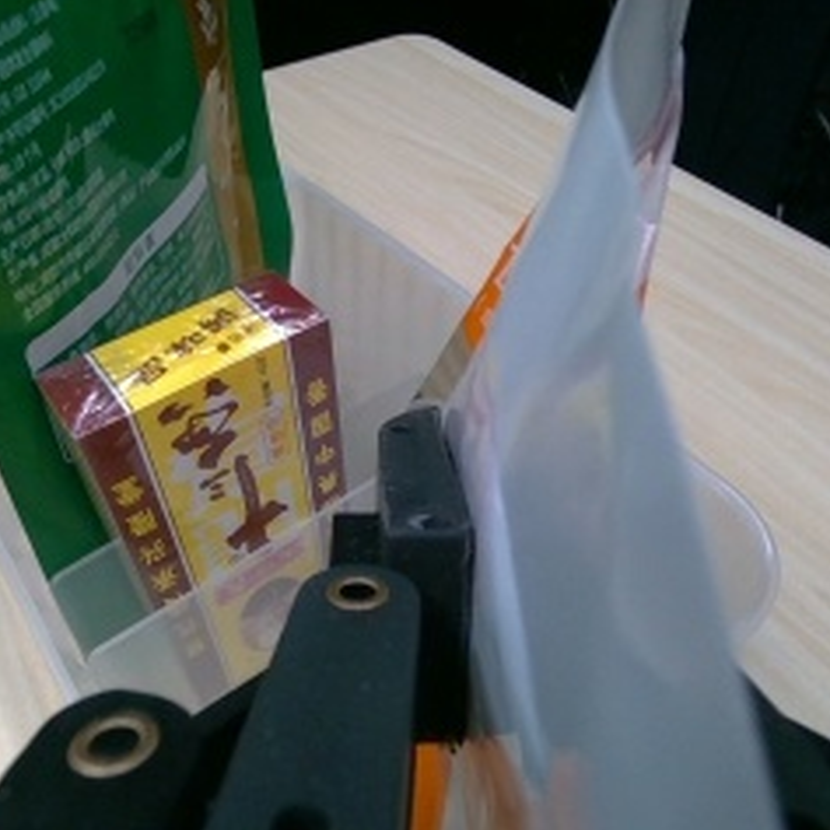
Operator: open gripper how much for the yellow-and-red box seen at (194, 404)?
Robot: About 0.057 meters
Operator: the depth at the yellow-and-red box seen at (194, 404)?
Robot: About 0.151 meters
